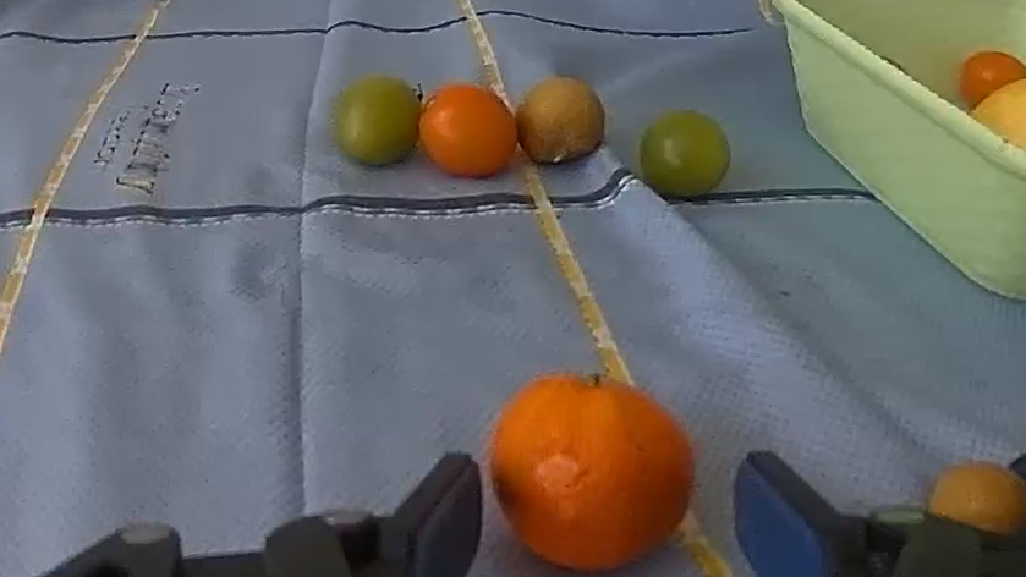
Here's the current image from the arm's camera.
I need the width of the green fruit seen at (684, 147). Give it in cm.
Just about 2.8 cm.
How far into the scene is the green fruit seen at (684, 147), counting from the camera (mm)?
It's 280 mm away.
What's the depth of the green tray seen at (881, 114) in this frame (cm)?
About 28.3 cm.
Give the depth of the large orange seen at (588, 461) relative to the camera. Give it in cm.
About 14.6 cm.
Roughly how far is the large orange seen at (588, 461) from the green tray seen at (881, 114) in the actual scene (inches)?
Straight line: 7.1 in.
